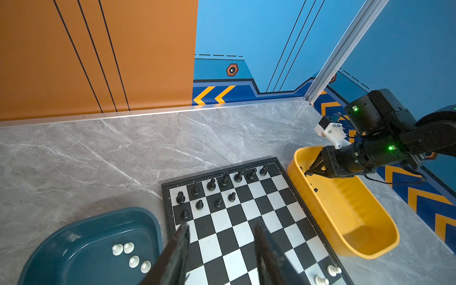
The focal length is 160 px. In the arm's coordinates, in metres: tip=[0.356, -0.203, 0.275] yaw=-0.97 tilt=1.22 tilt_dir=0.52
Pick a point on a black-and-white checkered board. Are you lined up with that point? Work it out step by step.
Black-and-white checkered board: pixel (222, 259)
Spot straight below the gripper: (189, 276)
Offset right in the picture ≈ 0.055 m
Offset up in the picture ≈ 0.020 m
Picture right, in the arm's axes = (cos(yaw), sin(yaw)) = (cos(-0.97), sin(-0.97)) = (0.565, -0.825)
Picture up, in the arm's axes = (-sin(yaw), cos(yaw)) = (0.825, 0.565)
Move = offset right × picture right + offset up × picture up = 0.055 × (0.565, -0.825) + 0.020 × (0.825, 0.565) = (0.048, -0.034) m
New position = tip + move = (0.356, -0.203) + (0.048, -0.034) = (0.404, -0.237) m
Length of the move = √(0.048² + (-0.034)²) = 0.059 m
Lined up (within 0.02 m)? 0.059 ≥ 0.02, so no
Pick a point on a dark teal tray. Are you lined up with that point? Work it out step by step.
Dark teal tray: pixel (73, 258)
Spot straight below the gripper: (189, 276)
Offset right in the picture ≈ -0.188 m
Offset up in the picture ≈ 0.019 m
Picture right, in the arm's axes = (cos(yaw), sin(yaw)) = (cos(-0.97), sin(-0.97)) = (0.565, -0.825)
Picture up, in the arm's axes = (-sin(yaw), cos(yaw)) = (0.825, 0.565)
Move = offset right × picture right + offset up × picture up = -0.188 × (0.565, -0.825) + 0.019 × (0.825, 0.565) = (-0.091, 0.166) m
New position = tip + move = (0.356, -0.203) + (-0.091, 0.166) = (0.265, -0.037) m
Length of the move = √((-0.091)² + 0.166²) = 0.189 m
Lined up (within 0.02 m)? 0.189 ≥ 0.02, so no
